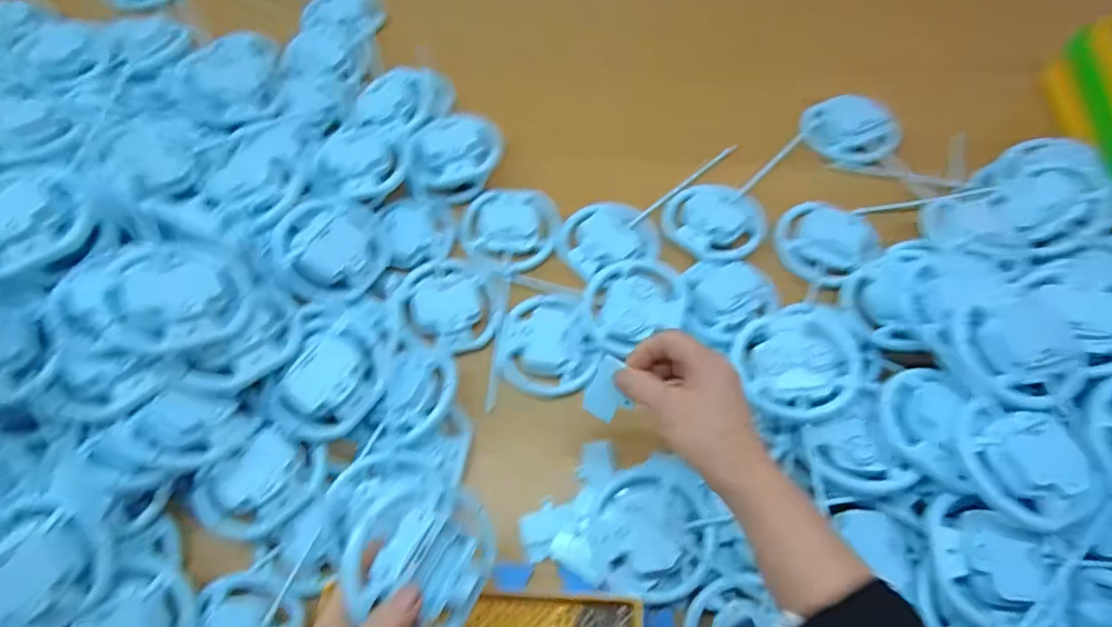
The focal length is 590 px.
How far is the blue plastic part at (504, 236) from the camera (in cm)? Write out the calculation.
Edge pixels: (460, 229), (559, 228)
Physical span ≈ 10.7 cm
Span in pixels = √((559 − 460)² + (229 − 228)²) = 99 px
Distance from the camera = focal length × physical span ÷ span in pixels = 590 × 10.7 ÷ 99 = 63.8 cm
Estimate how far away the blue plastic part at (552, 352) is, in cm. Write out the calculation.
Edge pixels: (493, 353), (600, 353)
Physical span ≈ 10.4 cm
Span in pixels = 600 − 493 = 107 px
Distance from the camera = focal length × physical span ÷ span in pixels = 590 × 10.4 ÷ 107 = 57.3 cm
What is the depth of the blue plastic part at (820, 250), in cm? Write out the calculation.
Edge pixels: (774, 243), (880, 244)
Physical span ≈ 11.2 cm
Span in pixels = √((880 − 774)² + (244 − 243)²) = 106 px
Distance from the camera = focal length × physical span ÷ span in pixels = 590 × 11.2 ÷ 106 = 62.3 cm
